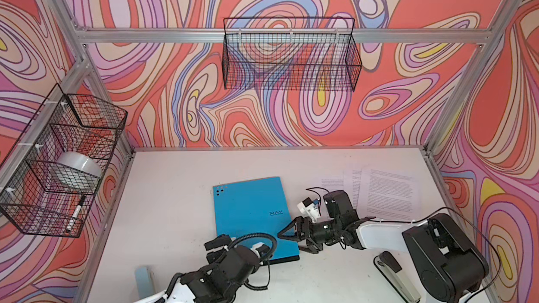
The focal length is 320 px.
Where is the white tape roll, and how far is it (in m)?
(85, 162), 0.756 m
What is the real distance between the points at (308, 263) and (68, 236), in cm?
61.5
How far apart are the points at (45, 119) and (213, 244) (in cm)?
50.9
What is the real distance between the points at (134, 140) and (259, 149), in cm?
49.2
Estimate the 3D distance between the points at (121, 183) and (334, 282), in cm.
84.4
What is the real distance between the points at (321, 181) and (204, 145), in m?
0.491
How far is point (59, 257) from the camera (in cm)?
85.7
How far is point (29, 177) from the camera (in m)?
0.704
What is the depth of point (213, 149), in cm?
128.0
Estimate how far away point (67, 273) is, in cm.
88.5
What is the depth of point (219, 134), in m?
1.227
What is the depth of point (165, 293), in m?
0.546
